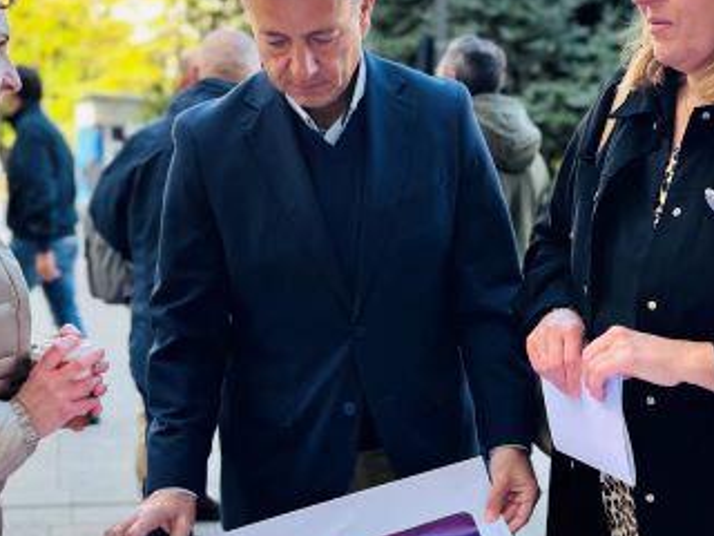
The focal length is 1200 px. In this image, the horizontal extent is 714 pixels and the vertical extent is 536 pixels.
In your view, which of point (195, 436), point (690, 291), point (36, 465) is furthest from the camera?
point (36, 465)

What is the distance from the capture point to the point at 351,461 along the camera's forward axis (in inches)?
75.6

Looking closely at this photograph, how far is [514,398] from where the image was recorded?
1.88 metres

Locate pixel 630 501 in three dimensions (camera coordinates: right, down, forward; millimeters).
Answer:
(381, 325, 1646)

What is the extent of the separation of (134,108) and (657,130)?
3718 cm

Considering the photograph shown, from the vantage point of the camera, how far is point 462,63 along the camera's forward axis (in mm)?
5080

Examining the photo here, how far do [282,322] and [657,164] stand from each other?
0.65 m

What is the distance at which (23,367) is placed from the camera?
5.59ft

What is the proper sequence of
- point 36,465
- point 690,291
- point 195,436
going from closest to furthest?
1. point 690,291
2. point 195,436
3. point 36,465

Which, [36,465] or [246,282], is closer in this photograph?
[246,282]

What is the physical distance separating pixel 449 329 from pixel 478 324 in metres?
0.06

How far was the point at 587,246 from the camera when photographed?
66.3 inches

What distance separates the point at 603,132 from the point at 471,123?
0.34 metres

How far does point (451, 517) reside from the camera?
1614 mm

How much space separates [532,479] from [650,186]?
47 centimetres

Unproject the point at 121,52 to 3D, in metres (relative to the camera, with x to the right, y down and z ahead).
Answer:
(-6.59, -6.03, 33.93)

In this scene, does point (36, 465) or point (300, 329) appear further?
point (36, 465)

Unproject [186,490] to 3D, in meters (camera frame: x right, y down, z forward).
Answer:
(-0.25, 0.33, 1.77)

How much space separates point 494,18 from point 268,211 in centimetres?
1319

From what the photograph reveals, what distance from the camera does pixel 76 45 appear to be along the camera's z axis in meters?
36.5

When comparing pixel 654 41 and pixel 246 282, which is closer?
pixel 654 41

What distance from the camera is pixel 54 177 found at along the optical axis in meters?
6.52

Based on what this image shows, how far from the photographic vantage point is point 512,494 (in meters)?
1.71
